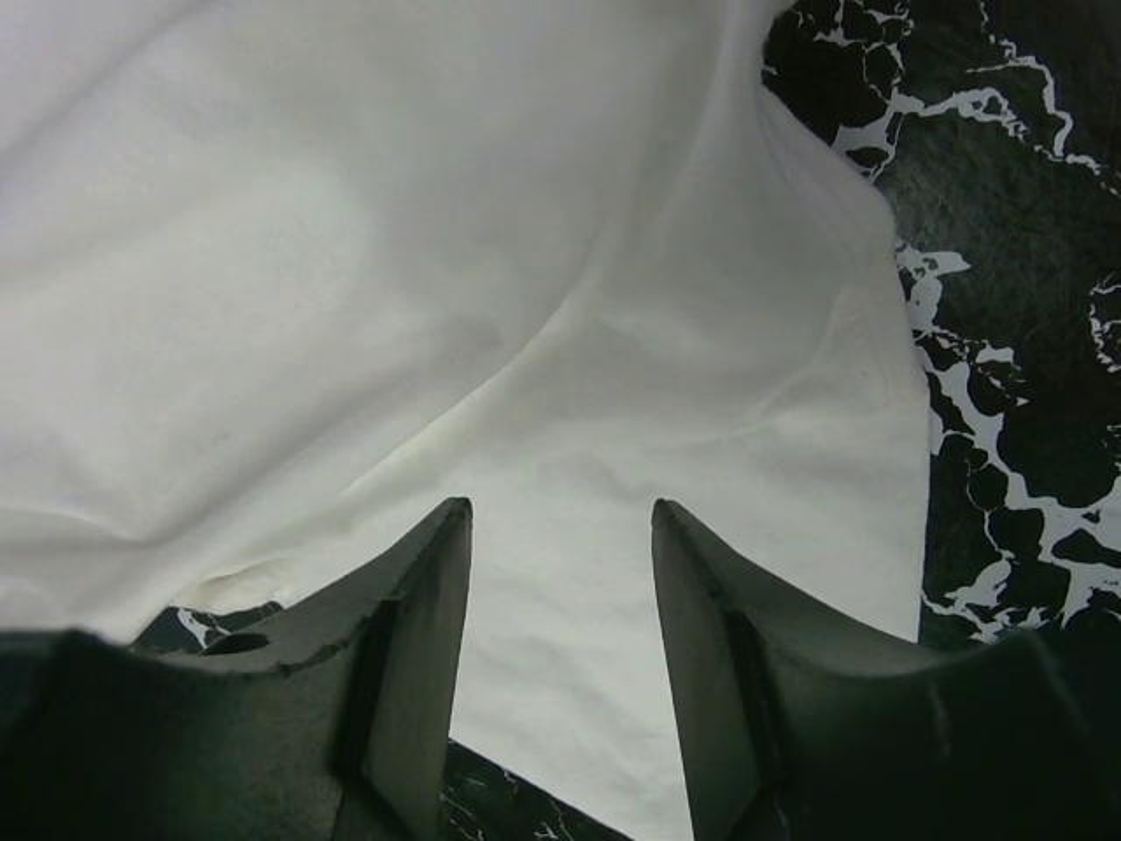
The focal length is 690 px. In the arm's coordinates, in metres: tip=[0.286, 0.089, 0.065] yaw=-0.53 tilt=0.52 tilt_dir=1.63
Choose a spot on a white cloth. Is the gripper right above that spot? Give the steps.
White cloth: at (352, 263)
Going straight down, the gripper lands at: (620, 415)
Error right in the image ≈ -0.080 m
Error up in the image ≈ 0.039 m
Image right, in the arm's axes = (cos(yaw), sin(yaw)) = (cos(-0.53), sin(-0.53)) = (0.863, -0.506)
Image up, in the arm's axes = (-sin(yaw), cos(yaw)) = (0.506, 0.863)
Move = error right · image right + error up · image up = -0.080 · (0.863, -0.506) + 0.039 · (0.506, 0.863) = (-0.049, 0.074) m
Target = tip + move = (0.286, 0.089) + (-0.049, 0.074) = (0.237, 0.163) m
Length of the move = √((-0.049)² + 0.074²) = 0.089 m
Lined up (within 0.02 m)? 0.089 ≥ 0.02, so no
